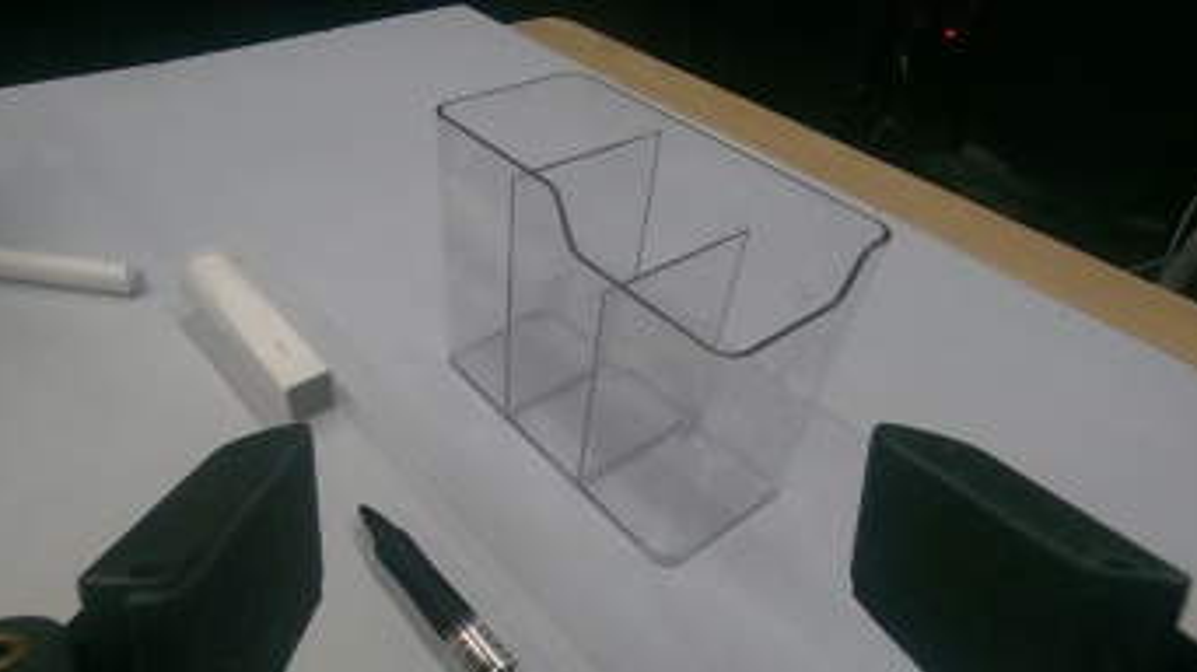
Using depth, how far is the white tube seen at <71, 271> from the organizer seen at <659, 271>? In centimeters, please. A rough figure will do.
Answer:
About 25 centimeters apart.
